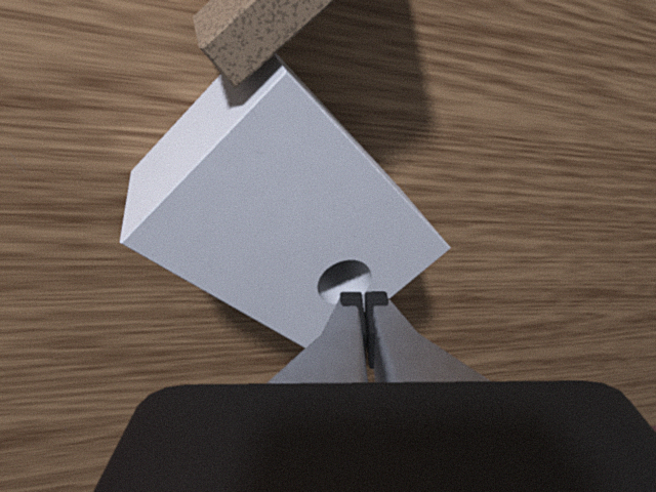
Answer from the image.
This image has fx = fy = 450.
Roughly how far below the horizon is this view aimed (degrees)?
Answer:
51 deg
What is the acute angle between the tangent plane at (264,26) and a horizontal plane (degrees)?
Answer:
0 deg
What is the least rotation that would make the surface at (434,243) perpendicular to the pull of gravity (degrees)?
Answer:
0 deg
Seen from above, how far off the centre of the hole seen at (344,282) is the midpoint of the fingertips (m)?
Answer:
0.012 meters
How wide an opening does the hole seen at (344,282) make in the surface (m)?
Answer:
0.023 meters
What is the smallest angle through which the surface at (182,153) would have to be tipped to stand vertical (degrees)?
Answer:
0 deg
